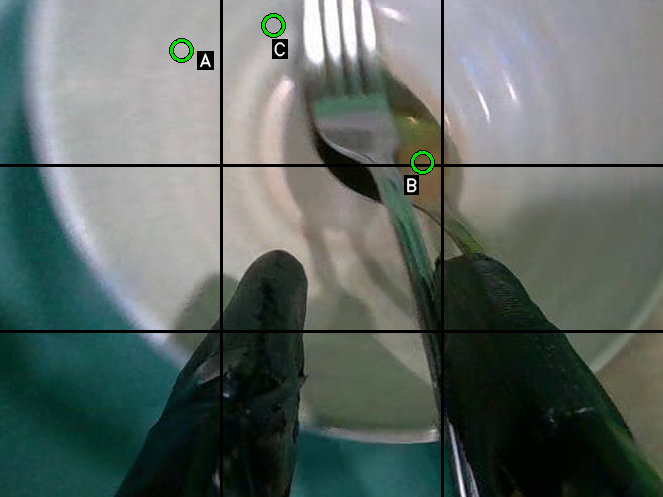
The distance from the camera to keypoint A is 4.8 inches.
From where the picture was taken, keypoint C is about 5.4 inches away.
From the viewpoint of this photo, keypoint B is 5.8 inches away.
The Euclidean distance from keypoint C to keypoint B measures 2.4 inches.
